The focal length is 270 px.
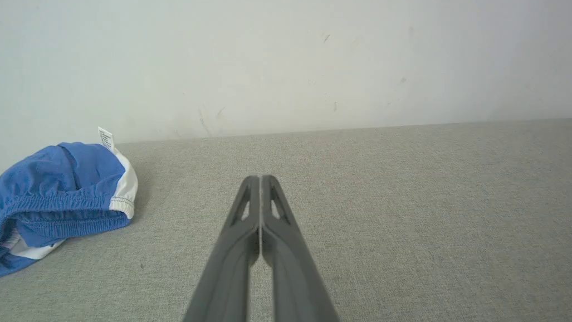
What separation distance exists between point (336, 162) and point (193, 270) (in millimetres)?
212

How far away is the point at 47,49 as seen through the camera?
1.415 ft

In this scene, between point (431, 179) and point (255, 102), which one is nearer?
point (431, 179)

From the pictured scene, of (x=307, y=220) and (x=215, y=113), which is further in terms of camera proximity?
(x=215, y=113)

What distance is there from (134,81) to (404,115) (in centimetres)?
53.2

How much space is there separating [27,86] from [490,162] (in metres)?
0.761

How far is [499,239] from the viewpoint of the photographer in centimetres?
26.0

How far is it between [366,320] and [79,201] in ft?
0.887

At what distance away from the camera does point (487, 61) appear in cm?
52.3

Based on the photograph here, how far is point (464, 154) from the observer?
15.01 inches

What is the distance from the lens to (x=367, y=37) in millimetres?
474

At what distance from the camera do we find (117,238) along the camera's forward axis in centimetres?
27.1

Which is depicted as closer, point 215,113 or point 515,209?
point 515,209

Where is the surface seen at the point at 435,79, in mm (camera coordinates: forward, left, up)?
(538, -289, 157)

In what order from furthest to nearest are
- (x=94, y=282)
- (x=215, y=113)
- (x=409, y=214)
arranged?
(x=215, y=113)
(x=409, y=214)
(x=94, y=282)

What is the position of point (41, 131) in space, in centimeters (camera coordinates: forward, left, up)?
(52.6, 50.1, 6.0)

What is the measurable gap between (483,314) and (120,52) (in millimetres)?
574

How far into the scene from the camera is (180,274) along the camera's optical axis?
0.238 m

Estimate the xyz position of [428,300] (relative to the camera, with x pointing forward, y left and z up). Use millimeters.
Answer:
(218, -107, -105)

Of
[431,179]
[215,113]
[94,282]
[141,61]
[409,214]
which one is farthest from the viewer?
[215,113]

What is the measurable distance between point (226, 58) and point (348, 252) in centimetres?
37.8

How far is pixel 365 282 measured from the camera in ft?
0.754

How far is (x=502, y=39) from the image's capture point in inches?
19.62
